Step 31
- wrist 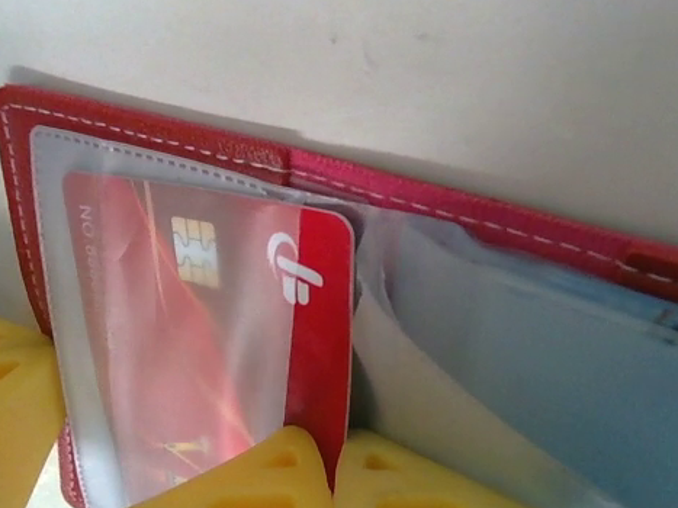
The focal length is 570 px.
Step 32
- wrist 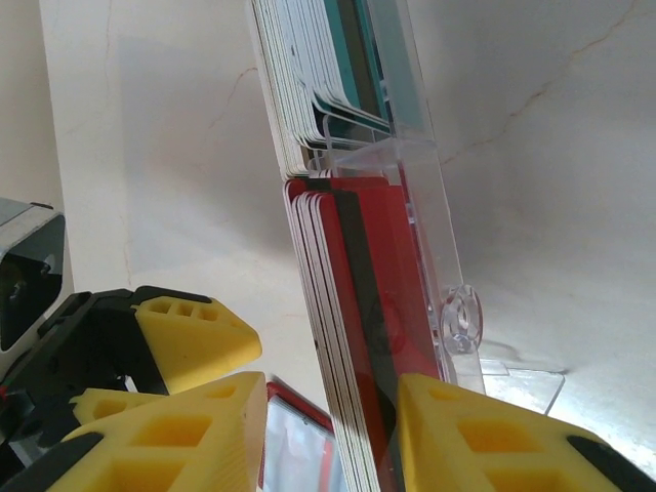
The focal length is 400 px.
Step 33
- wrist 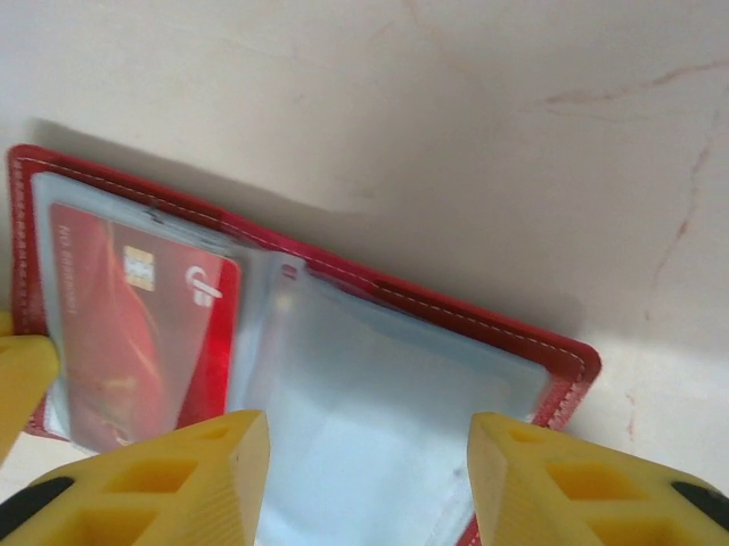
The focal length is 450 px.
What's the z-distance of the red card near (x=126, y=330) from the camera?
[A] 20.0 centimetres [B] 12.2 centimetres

B

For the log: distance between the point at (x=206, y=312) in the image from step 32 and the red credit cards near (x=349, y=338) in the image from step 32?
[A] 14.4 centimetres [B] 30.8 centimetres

A

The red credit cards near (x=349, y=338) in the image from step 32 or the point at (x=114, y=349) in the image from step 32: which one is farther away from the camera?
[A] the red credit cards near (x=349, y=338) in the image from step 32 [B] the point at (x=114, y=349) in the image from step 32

B

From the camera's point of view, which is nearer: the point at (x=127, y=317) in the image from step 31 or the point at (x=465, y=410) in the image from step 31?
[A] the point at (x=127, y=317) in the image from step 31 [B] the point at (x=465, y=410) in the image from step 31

B

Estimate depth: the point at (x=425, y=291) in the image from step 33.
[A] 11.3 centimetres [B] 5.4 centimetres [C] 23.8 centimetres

A

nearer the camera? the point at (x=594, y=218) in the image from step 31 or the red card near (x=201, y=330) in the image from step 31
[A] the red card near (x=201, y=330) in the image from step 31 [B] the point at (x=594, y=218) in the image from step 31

B

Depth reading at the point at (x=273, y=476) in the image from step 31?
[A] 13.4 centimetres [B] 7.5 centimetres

B

